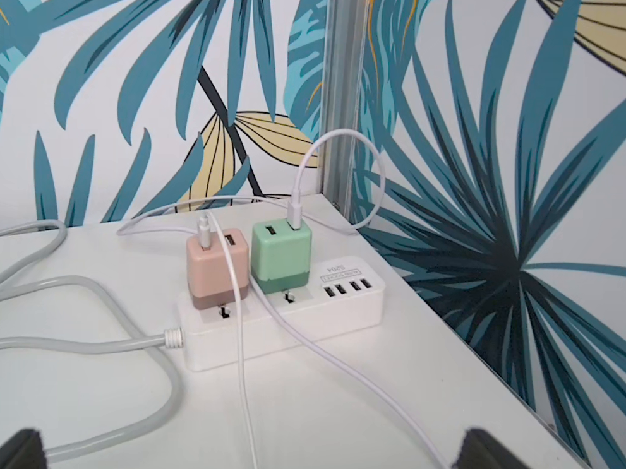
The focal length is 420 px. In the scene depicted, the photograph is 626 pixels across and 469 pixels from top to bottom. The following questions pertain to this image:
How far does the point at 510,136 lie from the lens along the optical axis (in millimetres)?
335

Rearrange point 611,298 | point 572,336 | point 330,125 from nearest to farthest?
point 611,298
point 572,336
point 330,125

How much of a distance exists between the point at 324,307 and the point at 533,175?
171 millimetres

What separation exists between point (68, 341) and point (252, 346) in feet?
0.458

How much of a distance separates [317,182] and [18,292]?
1.213ft

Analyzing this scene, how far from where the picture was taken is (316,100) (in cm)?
53.1

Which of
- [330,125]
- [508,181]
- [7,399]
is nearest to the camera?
[7,399]

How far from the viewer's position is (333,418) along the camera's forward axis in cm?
27.8

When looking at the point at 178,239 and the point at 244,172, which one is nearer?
the point at 178,239

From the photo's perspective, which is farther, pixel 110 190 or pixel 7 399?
pixel 110 190

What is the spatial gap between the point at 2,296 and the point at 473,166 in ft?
1.338

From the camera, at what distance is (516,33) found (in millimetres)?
313

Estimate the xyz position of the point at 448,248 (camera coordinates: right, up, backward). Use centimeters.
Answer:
(12.1, -1.0, -42.0)

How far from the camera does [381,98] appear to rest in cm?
47.5

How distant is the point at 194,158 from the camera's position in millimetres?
495

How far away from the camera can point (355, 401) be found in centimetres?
29.1

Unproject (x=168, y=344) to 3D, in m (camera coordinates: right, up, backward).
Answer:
(-0.105, -0.074, -0.299)

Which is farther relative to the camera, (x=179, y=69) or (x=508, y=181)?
(x=179, y=69)

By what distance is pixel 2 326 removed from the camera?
305 mm

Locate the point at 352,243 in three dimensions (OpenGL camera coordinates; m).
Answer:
(0.036, -0.008, -0.448)

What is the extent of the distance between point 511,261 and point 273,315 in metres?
0.190

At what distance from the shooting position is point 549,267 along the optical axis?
32.7 centimetres

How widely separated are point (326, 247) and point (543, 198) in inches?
7.60
